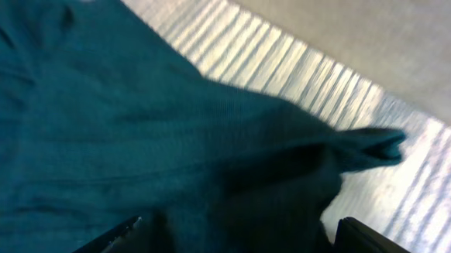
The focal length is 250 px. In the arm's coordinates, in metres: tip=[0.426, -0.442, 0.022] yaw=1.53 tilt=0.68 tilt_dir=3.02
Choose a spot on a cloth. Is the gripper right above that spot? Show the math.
Cloth: at (131, 138)
Spot straight below the gripper: (240, 228)
Offset right in the image ≈ -0.050 m
Offset up in the image ≈ 0.037 m
Image right, in the arm's axes = (cos(yaw), sin(yaw)) = (cos(1.53), sin(1.53)) = (0.041, 0.999)
Image up, in the arm's axes = (-sin(yaw), cos(yaw)) = (-0.999, 0.041)
Move = offset right · image right + offset up · image up = -0.050 · (0.041, 0.999) + 0.037 · (-0.999, 0.041) = (-0.039, -0.048) m
Target = tip + move = (0.426, -0.442) + (-0.039, -0.048) = (0.387, -0.490) m
Distance to move = √((-0.039)² + (-0.048)²) = 0.062 m
Lined up (within 0.02 m)? 0.062 ≥ 0.02, so no
